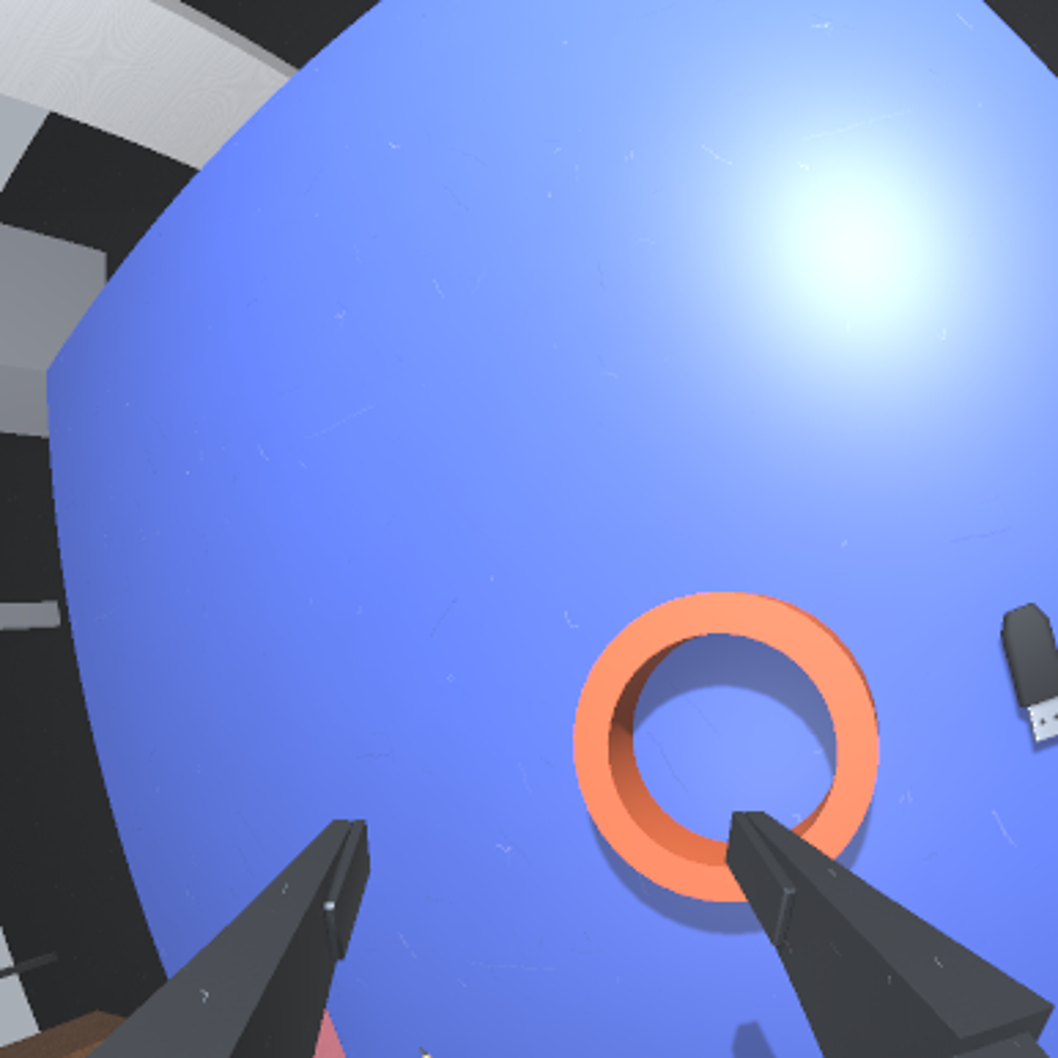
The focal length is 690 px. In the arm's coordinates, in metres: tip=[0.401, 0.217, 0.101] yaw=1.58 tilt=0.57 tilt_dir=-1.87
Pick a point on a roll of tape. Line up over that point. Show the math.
Roll of tape: at (615, 735)
Spot straight below the gripper: (718, 725)
Gap right in the image ≈ -0.032 m
Gap up in the image ≈ -0.004 m
Image right, in the arm's axes = (cos(yaw), sin(yaw)) = (cos(1.58), sin(1.58)) = (-0.009, 1.000)
Image up, in the arm's axes = (-sin(yaw), cos(yaw)) = (-1.000, -0.009)
Move = gap right * image right + gap up * image up = -0.032 * (-0.009, 1.000) + (-0.004) * (-1.000, -0.009) = (0.004, -0.032) m
New position = tip + move = (0.401, 0.217) + (0.004, -0.032) = (0.405, 0.185) m
Length of the move = sqrt(0.004^2 + (-0.032)^2) = 0.032 m
Already lined up (within 0.02 m)? 0.032 >= 0.02, so no
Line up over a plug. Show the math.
Plug: at (1034, 670)
Spot straight below the gripper: (718, 725)
Gap right in the image ≈ 0.107 m
Gap up in the image ≈ 0.024 m
Image right, in the arm's axes = (cos(yaw), sin(yaw)) = (cos(1.58), sin(1.58)) = (-0.009, 1.000)
Image up, in the arm's axes = (-sin(yaw), cos(yaw)) = (-1.000, -0.009)
Move = gap right * image right + gap up * image up = 0.107 * (-0.009, 1.000) + 0.024 * (-1.000, -0.009) = (-0.025, 0.107) m
New position = tip + move = (0.401, 0.217) + (-0.025, 0.107) = (0.376, 0.324) m
Length of the move = sqrt((-0.025)^2 + 0.107^2) = 0.110 m
Already lined up (within 0.02 m)? 0.110 >= 0.02, so no
